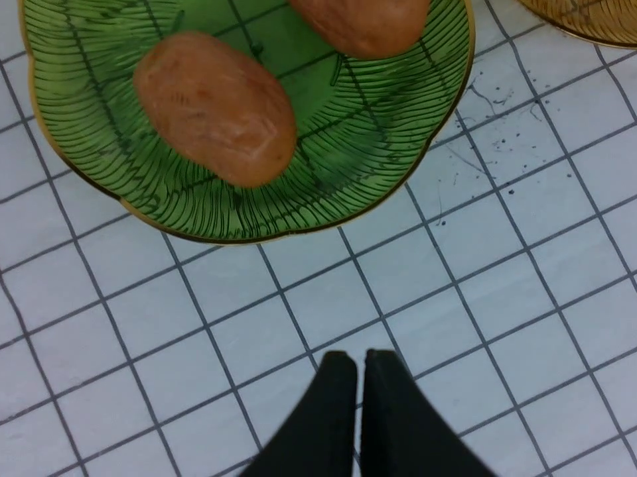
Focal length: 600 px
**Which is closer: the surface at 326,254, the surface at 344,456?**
surface at 344,456

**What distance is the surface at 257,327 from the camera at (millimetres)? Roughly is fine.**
352

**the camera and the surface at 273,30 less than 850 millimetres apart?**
Yep

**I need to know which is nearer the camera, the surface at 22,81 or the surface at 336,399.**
surface at 336,399

